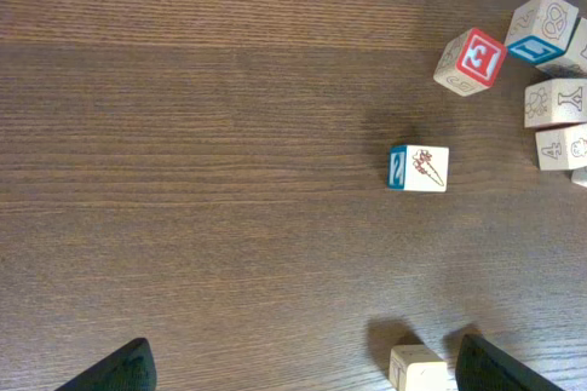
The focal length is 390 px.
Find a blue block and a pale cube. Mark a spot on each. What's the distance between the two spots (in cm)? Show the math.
Blue block: pixel (534, 50), depth ~ 28.1 cm
Pale cube: pixel (567, 145), depth ~ 28.1 cm
Gap in the image plane ~ 7.3 cm
Depth gap = 28.1 - 28.1 = 0.0 cm
Distance = sqrt(gap in the image plane**2 + depth gap**2) = sqrt(7.3**2 + 0.0**2) = 7.3 cm
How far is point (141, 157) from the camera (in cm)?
25.7
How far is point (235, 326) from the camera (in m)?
0.279
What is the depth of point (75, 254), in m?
0.255
